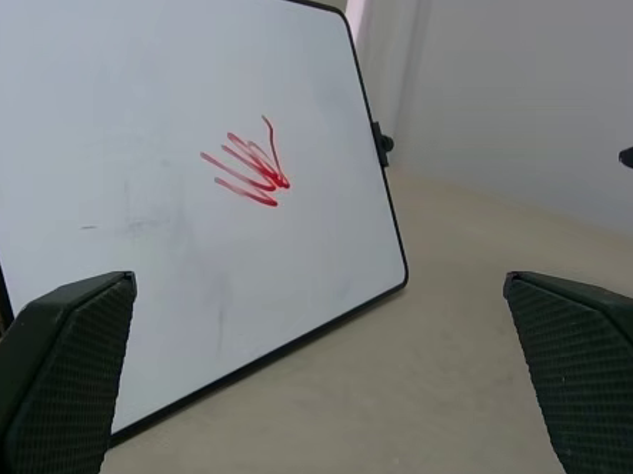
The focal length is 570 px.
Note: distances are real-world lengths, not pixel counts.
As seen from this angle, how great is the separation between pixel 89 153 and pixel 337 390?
0.506 ft

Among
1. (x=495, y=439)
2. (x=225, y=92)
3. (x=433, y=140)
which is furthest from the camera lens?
(x=433, y=140)

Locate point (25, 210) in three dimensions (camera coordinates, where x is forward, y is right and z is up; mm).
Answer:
(191, -103, 9)

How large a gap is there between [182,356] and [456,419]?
128 mm

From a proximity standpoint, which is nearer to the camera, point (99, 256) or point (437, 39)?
point (99, 256)

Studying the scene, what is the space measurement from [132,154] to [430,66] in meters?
0.816

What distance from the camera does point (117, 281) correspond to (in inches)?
3.65

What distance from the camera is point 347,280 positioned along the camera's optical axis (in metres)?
0.342

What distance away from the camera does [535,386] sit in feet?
0.322

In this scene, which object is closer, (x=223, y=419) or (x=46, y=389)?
(x=46, y=389)

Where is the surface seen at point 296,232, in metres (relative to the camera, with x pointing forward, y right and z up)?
(0.312, -0.012, 0.003)

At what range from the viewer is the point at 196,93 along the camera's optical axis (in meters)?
0.271

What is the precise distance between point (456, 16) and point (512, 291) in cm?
90.7

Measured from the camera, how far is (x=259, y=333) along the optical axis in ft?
0.897

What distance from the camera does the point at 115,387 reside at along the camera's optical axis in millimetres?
89

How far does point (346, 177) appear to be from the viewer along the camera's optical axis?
1.200 ft

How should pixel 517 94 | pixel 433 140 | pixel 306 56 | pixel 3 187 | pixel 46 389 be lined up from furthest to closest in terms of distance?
pixel 433 140, pixel 517 94, pixel 306 56, pixel 3 187, pixel 46 389

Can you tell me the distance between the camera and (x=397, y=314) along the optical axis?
1.187ft

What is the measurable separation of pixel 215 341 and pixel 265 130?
0.122 metres

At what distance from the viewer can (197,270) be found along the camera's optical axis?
250 mm

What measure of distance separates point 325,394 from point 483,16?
0.788m

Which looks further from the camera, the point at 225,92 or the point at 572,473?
the point at 225,92

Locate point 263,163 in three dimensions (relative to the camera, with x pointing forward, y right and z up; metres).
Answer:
(0.302, -0.029, 0.039)
